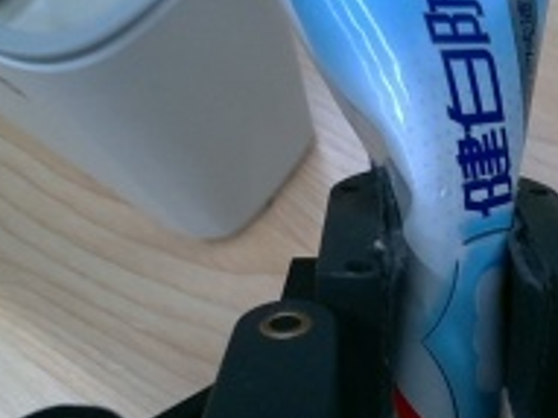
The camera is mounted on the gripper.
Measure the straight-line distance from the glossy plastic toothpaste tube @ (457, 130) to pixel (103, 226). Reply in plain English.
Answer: Measured in 3D, the distance from the glossy plastic toothpaste tube @ (457, 130) to pixel (103, 226) is 195 mm.
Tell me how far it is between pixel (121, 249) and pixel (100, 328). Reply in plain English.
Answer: The direct distance between pixel (121, 249) and pixel (100, 328) works out to 30 mm.
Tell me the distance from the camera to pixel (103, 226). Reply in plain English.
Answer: The depth of pixel (103, 226) is 254 mm.
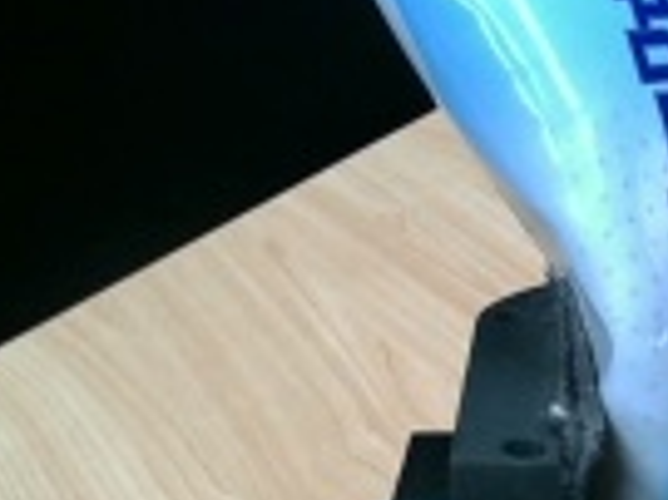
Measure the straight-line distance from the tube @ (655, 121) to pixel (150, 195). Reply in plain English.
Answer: Measured in 3D, the distance from the tube @ (655, 121) to pixel (150, 195) is 762 mm.
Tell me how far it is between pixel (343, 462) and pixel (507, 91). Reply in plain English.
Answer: The direct distance between pixel (343, 462) and pixel (507, 91) works out to 386 mm.
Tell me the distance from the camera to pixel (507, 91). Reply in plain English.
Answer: The depth of pixel (507, 91) is 83 mm.
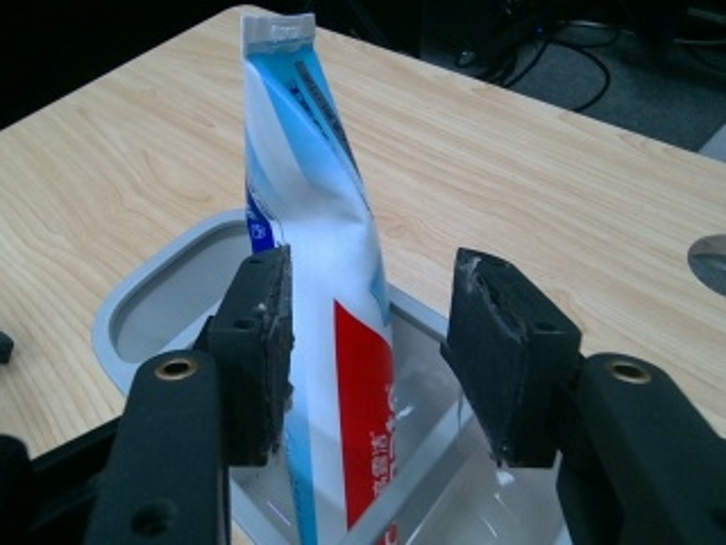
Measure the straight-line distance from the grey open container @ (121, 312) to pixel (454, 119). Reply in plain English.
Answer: Measured in 3D, the distance from the grey open container @ (121, 312) to pixel (454, 119) is 309 mm.
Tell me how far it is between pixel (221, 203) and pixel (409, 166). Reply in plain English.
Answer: The direct distance between pixel (221, 203) and pixel (409, 166) works out to 139 mm.
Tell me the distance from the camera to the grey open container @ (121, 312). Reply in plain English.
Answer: The depth of the grey open container @ (121, 312) is 159 mm.
